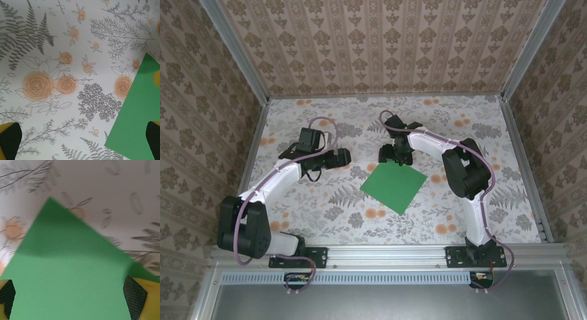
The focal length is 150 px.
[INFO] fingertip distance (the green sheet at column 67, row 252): 2 centimeters
